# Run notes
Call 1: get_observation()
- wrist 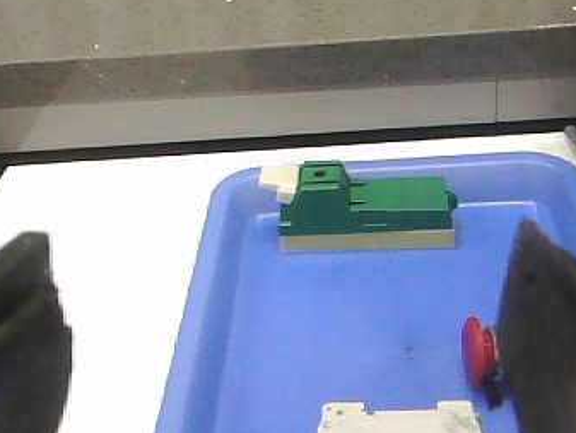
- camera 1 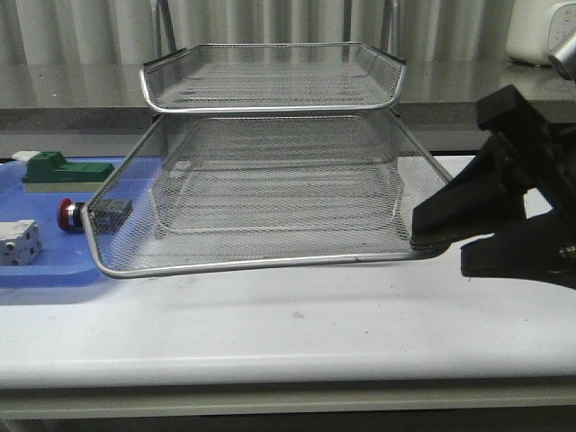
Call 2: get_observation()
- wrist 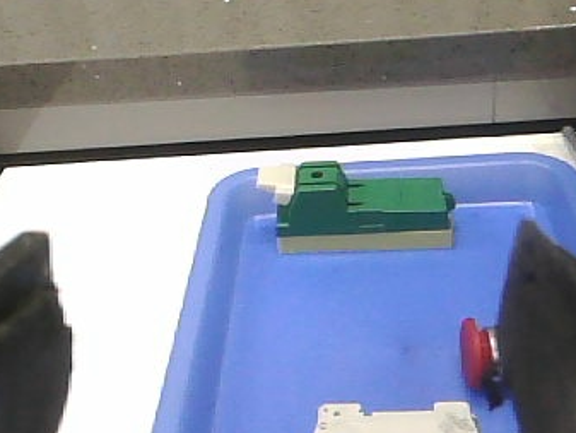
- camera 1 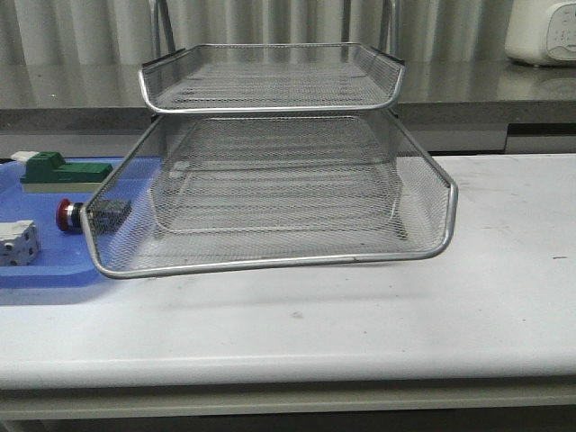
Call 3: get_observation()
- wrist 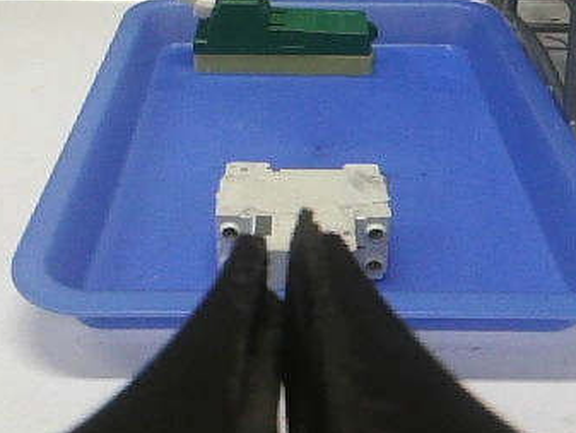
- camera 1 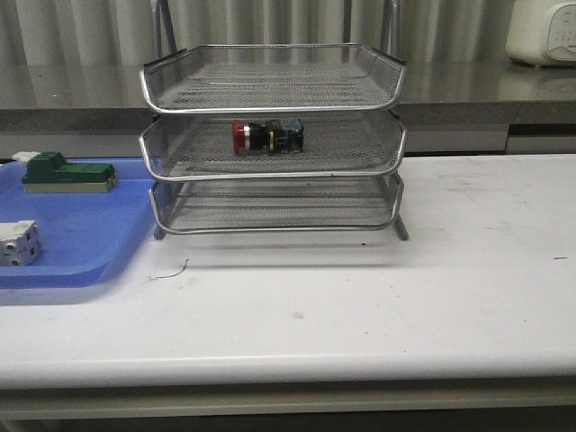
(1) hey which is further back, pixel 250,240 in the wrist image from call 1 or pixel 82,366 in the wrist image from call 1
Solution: Pixel 250,240 in the wrist image from call 1
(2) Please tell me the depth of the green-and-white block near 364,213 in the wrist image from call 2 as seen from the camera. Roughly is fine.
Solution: Around 565mm
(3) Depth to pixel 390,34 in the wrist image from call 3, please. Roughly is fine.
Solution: Around 588mm
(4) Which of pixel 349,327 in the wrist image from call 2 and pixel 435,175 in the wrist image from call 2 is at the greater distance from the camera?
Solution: Pixel 435,175 in the wrist image from call 2
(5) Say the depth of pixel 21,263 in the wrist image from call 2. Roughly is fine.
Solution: Around 97mm
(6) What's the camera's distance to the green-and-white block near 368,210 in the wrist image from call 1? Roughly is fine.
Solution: Around 565mm
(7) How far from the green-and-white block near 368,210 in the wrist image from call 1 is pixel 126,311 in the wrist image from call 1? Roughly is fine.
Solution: Around 171mm
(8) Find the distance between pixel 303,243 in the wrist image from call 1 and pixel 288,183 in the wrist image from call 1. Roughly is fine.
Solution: Around 44mm
